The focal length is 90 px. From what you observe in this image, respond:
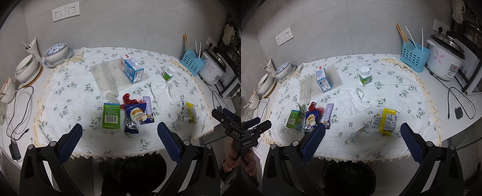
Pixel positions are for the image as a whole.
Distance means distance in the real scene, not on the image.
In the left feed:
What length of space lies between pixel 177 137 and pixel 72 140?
104 mm

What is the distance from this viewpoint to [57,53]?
1.118ft

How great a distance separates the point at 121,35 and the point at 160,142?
21.82 inches

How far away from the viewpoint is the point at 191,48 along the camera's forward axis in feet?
1.502

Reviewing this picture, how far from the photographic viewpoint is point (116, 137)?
0.841 feet

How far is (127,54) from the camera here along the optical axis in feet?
1.618

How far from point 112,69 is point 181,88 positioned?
13.87 inches

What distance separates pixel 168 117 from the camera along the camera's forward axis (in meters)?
0.305

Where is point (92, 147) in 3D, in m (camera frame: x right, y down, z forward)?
(-0.078, 0.138, 0.232)

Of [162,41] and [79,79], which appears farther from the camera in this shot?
[162,41]

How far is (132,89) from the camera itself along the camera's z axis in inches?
14.01

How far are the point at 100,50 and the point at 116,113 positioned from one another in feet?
1.400

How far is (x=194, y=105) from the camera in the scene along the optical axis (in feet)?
1.102

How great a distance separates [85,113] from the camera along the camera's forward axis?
0.289m

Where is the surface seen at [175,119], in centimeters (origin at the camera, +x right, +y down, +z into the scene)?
(21.5, 7.7, 30.2)

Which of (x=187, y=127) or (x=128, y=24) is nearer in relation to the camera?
(x=187, y=127)

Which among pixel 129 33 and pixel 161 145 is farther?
pixel 129 33
